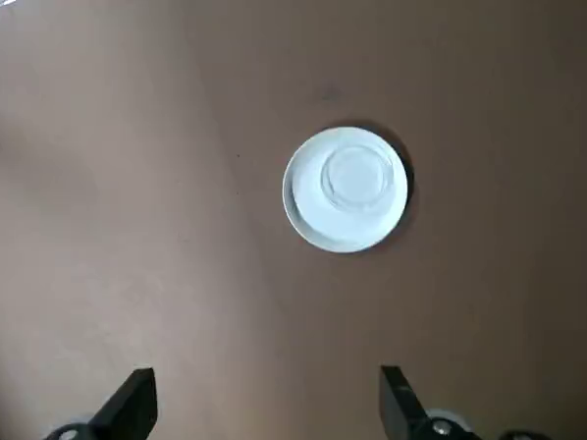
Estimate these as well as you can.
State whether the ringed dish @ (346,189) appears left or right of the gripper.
Right.
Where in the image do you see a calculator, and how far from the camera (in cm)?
Not in this picture.
